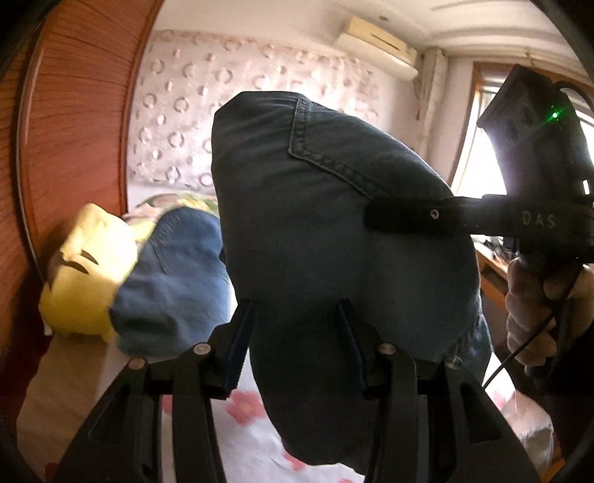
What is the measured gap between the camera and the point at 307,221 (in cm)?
11.4

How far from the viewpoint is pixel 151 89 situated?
4.299ft

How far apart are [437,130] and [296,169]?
7.923 ft

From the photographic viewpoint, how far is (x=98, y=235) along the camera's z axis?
424 millimetres

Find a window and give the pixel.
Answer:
(483,156)

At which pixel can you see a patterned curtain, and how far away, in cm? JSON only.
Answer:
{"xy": [178, 112], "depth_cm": 150.7}

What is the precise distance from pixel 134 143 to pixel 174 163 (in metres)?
0.46

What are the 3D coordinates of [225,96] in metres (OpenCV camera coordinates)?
(-0.582, -1.266, 1.552)

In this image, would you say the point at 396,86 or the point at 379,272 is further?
the point at 396,86

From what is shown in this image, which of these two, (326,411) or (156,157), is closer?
(326,411)

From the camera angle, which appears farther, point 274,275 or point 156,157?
point 156,157

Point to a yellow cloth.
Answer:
(85,275)

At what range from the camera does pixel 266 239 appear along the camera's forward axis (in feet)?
0.38

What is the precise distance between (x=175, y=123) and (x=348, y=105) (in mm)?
1569

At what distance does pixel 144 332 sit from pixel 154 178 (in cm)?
204.5

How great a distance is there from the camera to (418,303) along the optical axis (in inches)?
3.95

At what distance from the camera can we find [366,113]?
1889 mm

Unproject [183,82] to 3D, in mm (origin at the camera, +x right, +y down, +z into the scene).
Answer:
(-940, -1380, 1372)

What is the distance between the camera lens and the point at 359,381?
0.06 m

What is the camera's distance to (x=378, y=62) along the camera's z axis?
1540 millimetres
